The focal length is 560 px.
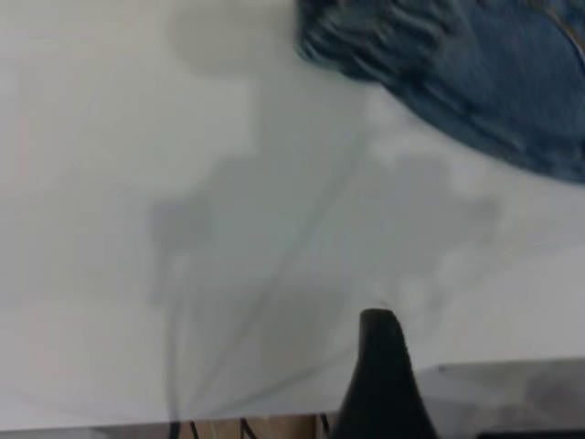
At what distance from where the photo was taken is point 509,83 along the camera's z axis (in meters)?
0.25

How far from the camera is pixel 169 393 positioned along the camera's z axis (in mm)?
286

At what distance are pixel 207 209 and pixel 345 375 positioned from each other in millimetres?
113

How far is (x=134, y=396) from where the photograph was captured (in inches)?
11.22

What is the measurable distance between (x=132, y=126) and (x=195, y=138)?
28mm

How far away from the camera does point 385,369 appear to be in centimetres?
9.9

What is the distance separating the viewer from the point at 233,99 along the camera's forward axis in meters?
0.25

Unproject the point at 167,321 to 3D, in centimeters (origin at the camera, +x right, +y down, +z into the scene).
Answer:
(-6.4, 4.7, 27.5)

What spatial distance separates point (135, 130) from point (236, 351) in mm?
118

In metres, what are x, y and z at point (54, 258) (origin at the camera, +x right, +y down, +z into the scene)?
(-0.113, 0.015, 0.261)

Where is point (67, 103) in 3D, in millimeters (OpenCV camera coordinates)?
(-99, -53, 243)

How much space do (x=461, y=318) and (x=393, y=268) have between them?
0.152 feet

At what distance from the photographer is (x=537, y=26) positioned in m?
0.24

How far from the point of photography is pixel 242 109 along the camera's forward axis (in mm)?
249

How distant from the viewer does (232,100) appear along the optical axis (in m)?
0.25

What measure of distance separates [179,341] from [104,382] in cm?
4.3

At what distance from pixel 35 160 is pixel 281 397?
165mm

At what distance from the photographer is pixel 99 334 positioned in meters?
0.27
